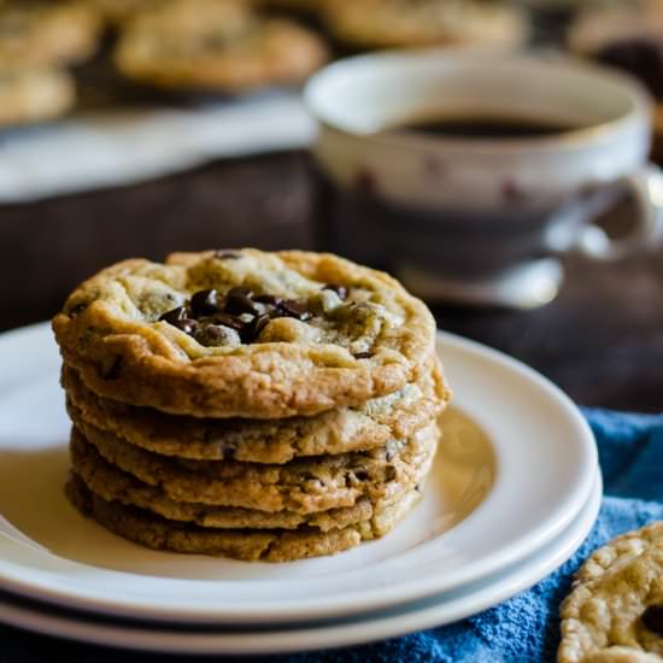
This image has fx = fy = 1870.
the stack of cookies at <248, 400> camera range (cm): 39.0
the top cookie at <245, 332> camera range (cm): 41.9
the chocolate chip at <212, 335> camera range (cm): 41.2
